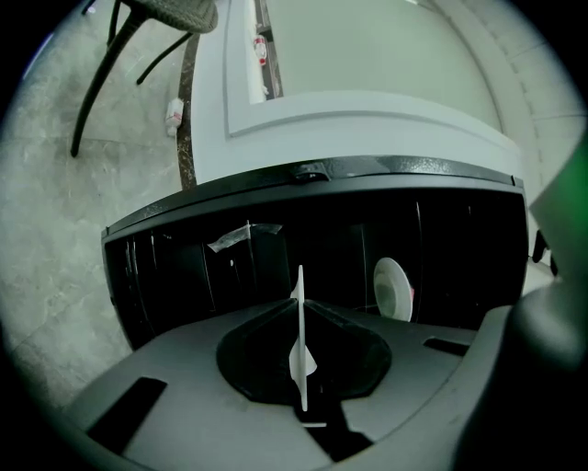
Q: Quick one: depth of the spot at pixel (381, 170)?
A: 10.5 centimetres
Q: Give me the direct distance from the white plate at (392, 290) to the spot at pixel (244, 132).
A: 63.7 centimetres
